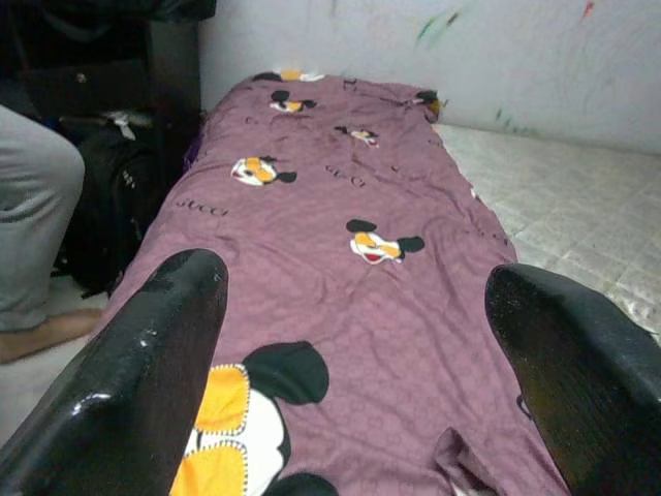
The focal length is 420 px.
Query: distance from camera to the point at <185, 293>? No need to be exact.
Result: about 8 cm
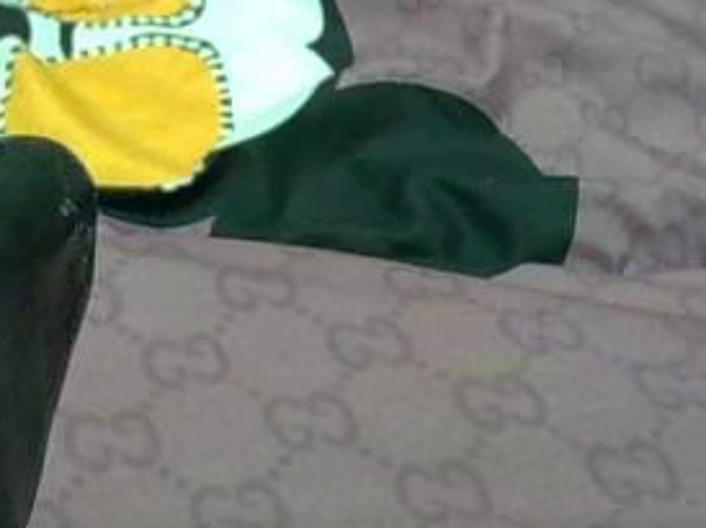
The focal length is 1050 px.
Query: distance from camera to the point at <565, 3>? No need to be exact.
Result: about 37 cm
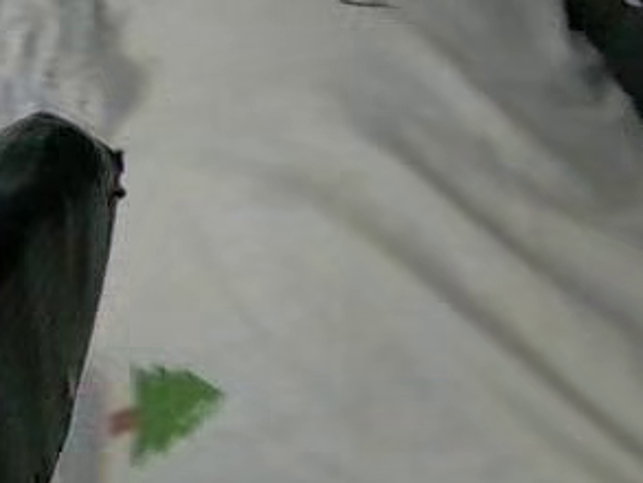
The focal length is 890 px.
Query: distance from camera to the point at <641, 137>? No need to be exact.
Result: about 47 cm
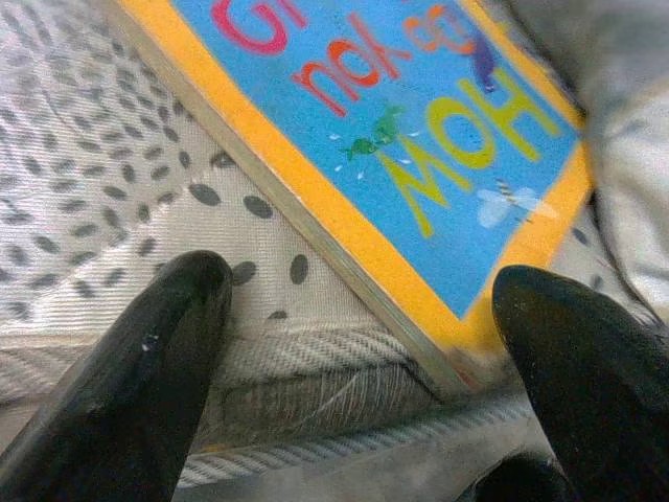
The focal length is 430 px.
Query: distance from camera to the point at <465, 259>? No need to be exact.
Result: about 13 cm
